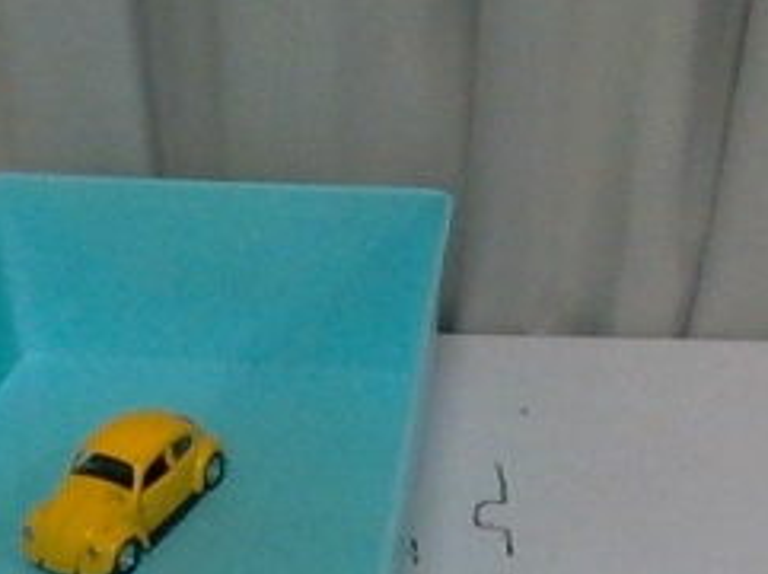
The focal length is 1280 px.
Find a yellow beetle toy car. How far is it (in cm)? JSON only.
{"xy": [148, 463], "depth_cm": 50.8}
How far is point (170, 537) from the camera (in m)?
0.54
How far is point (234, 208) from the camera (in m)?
0.61
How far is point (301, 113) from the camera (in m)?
0.61
